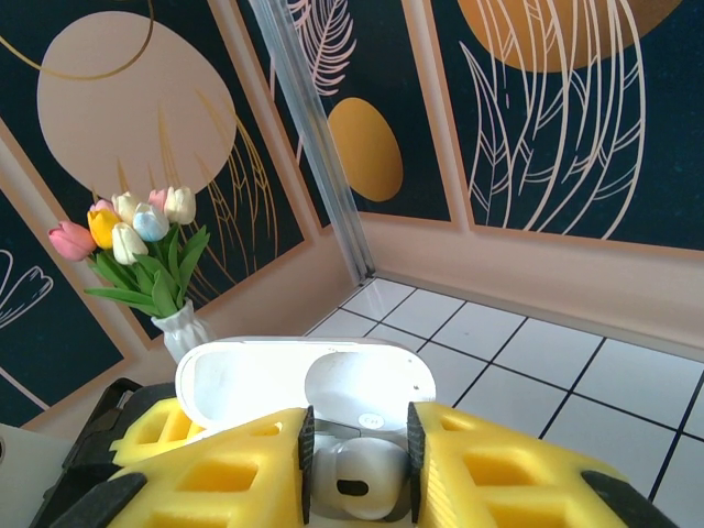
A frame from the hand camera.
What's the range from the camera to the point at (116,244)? 17.9 inches.
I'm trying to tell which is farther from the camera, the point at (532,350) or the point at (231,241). The point at (231,241).
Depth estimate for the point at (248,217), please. 28.4 inches.
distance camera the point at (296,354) 3.9 inches.
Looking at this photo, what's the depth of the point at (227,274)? 28.1 inches.
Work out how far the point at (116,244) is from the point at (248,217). 11.1 inches.
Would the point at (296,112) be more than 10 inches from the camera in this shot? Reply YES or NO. YES.
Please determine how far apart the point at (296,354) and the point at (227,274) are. 25.3 inches.
